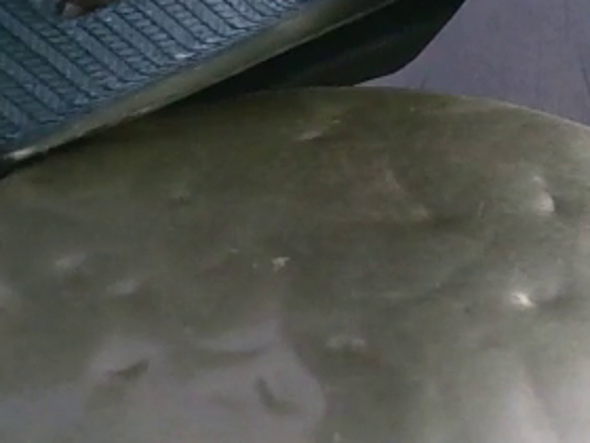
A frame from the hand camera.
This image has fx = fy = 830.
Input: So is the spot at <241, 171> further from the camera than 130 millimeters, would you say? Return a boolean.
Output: False
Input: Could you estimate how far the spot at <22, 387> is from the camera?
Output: 6.3 centimeters
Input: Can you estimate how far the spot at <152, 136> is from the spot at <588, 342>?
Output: 5.2 centimeters
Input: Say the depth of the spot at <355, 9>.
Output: 9.2 centimeters
